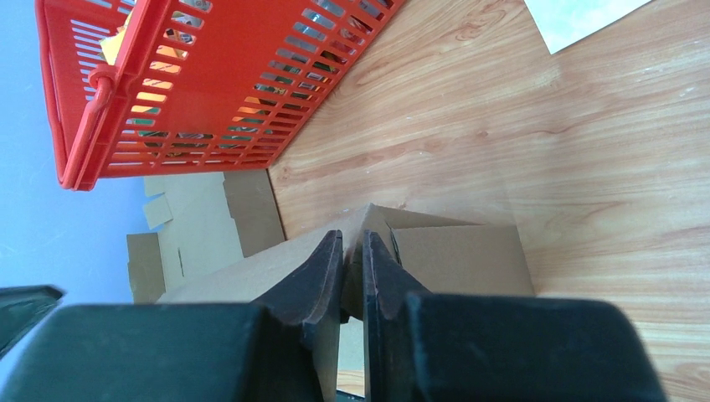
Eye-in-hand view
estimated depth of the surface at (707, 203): 226 millimeters.
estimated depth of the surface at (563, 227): 278 millimeters.
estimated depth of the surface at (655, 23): 245 millimeters.
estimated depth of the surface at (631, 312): 249 millimeters.
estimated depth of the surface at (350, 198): 422 millimeters.
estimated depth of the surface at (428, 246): 187 millimeters.
